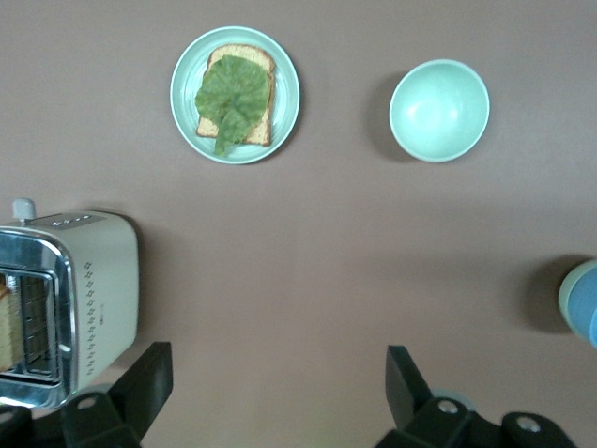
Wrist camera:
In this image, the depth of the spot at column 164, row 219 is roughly 24.4 in.
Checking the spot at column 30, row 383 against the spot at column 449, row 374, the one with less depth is the spot at column 30, row 383.
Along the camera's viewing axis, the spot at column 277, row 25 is 21.7 in out.
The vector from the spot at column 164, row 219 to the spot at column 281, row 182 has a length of 8.2 in.
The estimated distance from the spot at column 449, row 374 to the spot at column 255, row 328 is 13.5 in.
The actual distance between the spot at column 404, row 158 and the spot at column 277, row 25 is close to 11.0 in.
